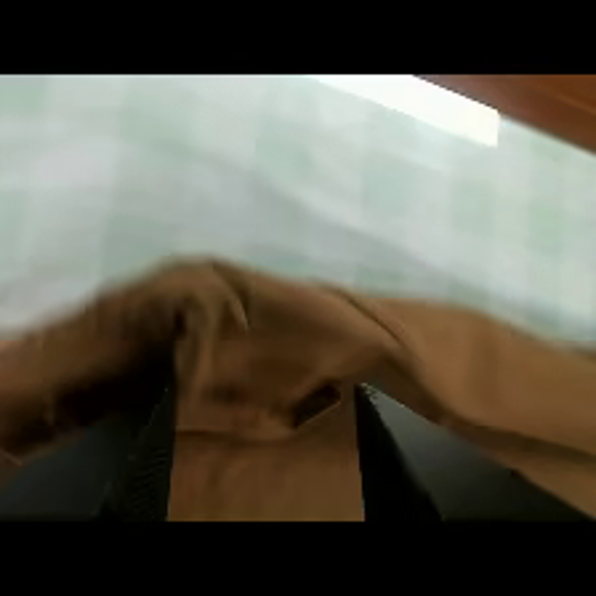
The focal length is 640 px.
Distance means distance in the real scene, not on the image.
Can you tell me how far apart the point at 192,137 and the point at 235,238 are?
0.058m

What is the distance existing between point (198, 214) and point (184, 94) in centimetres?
6.6

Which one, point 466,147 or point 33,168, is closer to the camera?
point 33,168

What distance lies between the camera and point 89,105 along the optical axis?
0.318 meters

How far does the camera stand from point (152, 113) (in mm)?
334

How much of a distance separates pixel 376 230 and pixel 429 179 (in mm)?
59

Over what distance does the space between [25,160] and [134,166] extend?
0.171ft

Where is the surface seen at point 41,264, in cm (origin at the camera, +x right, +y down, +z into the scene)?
(-11.1, -2.0, 30.0)

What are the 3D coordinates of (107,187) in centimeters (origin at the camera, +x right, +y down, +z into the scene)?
(-8.5, -6.0, 31.8)

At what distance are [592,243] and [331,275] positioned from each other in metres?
0.247

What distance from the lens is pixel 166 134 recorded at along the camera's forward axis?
0.336 metres

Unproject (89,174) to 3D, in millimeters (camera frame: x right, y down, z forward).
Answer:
(-93, -66, 314)

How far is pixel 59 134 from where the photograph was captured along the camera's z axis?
1.015ft

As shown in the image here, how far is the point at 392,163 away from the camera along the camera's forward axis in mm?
410

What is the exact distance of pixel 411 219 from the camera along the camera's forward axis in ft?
1.355

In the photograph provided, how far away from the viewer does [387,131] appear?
1.348 ft

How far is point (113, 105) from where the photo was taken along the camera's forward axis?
1.062ft

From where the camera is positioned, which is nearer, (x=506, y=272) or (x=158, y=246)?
(x=158, y=246)

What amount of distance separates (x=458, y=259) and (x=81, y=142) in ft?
0.826

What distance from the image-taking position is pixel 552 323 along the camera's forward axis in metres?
0.467
